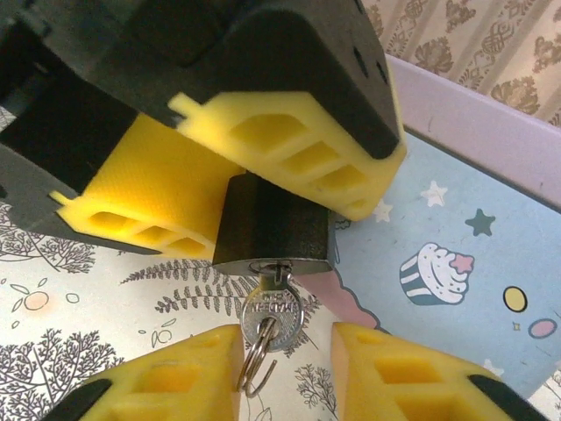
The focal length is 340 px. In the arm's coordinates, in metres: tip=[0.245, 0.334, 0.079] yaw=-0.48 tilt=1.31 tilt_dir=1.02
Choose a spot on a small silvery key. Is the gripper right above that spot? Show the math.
Small silvery key: pixel (272, 311)
Spot straight below the gripper: (287, 340)
Gap right in the image: about -0.007 m
Gap up in the image: about 0.002 m
Image right, in the arm's axes = (cos(yaw), sin(yaw)) = (cos(-0.48), sin(-0.48)) = (0.887, -0.462)
Image up, in the arm's axes = (-sin(yaw), cos(yaw)) = (0.462, 0.887)
Move = gap right * image right + gap up * image up = -0.007 * (0.887, -0.462) + 0.002 * (0.462, 0.887) = (-0.005, 0.005) m
Goal = tip + move = (0.245, 0.334) + (-0.005, 0.005) = (0.240, 0.339) m
Distance to move = sqrt((-0.005)^2 + 0.005^2) = 0.007 m
Lined up (within 0.02 m)? 0.007 < 0.02, so yes
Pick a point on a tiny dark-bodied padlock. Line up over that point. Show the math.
Tiny dark-bodied padlock: pixel (272, 230)
Spot straight below the gripper: (287, 340)
Gap right in the image: about -0.011 m
Gap up in the image: about 0.014 m
Image right, in the arm's axes = (cos(yaw), sin(yaw)) = (cos(-0.48), sin(-0.48)) = (0.887, -0.462)
Image up, in the arm's axes = (-sin(yaw), cos(yaw)) = (0.462, 0.887)
Move = gap right * image right + gap up * image up = -0.011 * (0.887, -0.462) + 0.014 * (0.462, 0.887) = (-0.003, 0.018) m
Goal = tip + move = (0.245, 0.334) + (-0.003, 0.018) = (0.242, 0.352) m
Distance to move = sqrt((-0.003)^2 + 0.018^2) = 0.018 m
Lined up already (within 0.02 m)? 0.018 < 0.02, so yes
